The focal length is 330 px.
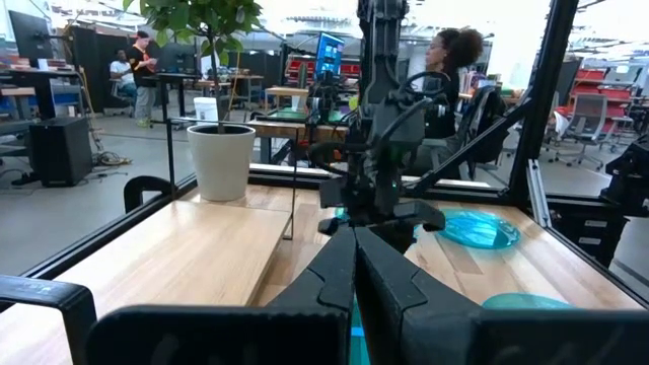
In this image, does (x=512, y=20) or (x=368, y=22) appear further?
(x=512, y=20)

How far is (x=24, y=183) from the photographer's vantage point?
3.084 metres

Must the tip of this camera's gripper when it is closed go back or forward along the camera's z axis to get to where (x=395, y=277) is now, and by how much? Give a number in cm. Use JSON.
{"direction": "back", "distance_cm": 3.9}

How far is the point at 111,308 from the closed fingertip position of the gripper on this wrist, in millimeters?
295

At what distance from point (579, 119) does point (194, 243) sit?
619.8 cm

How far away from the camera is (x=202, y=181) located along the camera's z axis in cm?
65.5

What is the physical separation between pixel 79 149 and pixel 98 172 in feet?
1.180

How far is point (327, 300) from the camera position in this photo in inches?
2.38

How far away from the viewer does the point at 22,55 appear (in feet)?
10.974

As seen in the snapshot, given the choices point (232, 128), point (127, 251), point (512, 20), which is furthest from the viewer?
point (512, 20)

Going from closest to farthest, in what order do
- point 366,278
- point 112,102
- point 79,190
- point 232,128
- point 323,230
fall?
point 366,278 → point 323,230 → point 232,128 → point 79,190 → point 112,102

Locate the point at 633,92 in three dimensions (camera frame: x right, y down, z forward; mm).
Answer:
(4392, -1332, 4659)

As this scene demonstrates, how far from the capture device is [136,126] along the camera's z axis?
17.185 feet

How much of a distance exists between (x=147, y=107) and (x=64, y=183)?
247.3 cm

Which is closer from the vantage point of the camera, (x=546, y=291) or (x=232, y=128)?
(x=546, y=291)

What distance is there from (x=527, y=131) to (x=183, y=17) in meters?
0.689

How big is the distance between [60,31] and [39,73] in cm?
77.6

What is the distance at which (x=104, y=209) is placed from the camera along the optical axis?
103.21 inches

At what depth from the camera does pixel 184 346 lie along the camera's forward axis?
0.113ft

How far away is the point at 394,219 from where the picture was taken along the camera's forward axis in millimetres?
392

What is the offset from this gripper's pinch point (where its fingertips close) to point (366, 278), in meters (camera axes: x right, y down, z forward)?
(0.000, 0.004, -0.027)

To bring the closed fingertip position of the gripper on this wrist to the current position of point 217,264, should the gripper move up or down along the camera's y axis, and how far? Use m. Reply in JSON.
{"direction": "down", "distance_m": 0.071}

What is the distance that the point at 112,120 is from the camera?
535.8 centimetres

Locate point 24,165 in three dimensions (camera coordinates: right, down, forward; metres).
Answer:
(-3.090, -0.205, 3.327)

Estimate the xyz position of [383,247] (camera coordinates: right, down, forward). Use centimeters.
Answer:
(1.5, 1.6, 8.7)

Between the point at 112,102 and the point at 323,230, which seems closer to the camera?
the point at 323,230

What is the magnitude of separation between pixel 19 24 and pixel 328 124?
3.599 metres
